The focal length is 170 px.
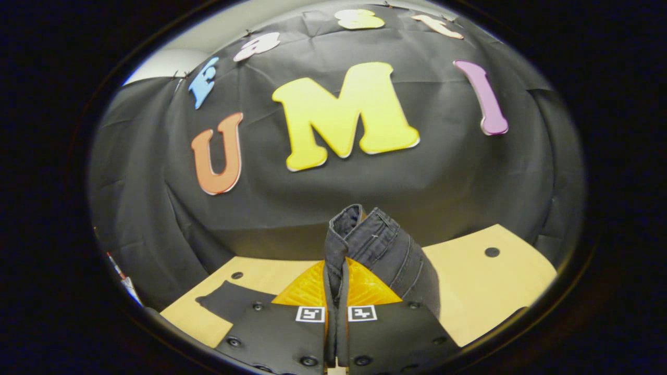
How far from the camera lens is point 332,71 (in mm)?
358

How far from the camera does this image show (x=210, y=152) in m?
0.478

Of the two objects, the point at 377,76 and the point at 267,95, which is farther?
the point at 267,95

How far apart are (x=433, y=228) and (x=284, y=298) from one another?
1.695 ft

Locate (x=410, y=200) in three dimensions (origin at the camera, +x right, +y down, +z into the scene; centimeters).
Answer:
(20.4, 2.6, 41.5)

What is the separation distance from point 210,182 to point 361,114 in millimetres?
581

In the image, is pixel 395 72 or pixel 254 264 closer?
pixel 395 72

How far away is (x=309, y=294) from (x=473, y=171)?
1.762ft

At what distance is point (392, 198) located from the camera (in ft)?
1.378

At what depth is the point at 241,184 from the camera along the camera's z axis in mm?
501

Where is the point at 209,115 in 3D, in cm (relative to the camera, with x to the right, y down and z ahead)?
(-48.8, -33.6, 44.6)

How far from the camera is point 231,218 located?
0.530 metres

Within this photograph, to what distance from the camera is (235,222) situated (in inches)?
21.02

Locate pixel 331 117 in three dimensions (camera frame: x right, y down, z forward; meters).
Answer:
(-0.008, -0.214, 0.388)

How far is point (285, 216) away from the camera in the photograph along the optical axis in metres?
0.500

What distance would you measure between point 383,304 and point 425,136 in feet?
1.381

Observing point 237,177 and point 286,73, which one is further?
point 237,177

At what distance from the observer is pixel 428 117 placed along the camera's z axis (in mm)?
340

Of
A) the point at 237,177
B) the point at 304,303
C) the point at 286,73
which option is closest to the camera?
the point at 304,303

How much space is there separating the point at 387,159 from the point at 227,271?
76.3cm

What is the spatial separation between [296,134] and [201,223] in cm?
57.6

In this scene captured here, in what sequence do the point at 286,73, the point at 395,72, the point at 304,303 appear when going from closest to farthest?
the point at 304,303 < the point at 395,72 < the point at 286,73

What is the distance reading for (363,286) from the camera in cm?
9.3
